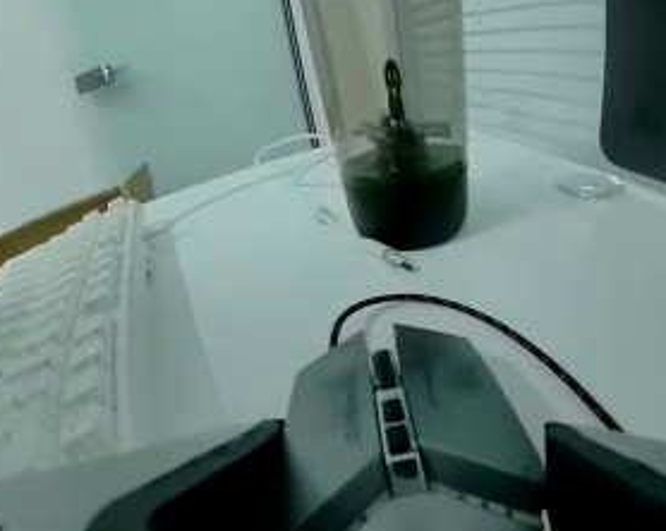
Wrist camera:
Comparing point (238, 89) with the dark angular computer mouse at (408, 438), the object at greater depth is point (238, 89).
Of point (257, 20) and point (319, 163), the shallower in depth is point (319, 163).
The depth of point (279, 44) is 128cm.
The distance between the lens and point (420, 230) is 20cm.
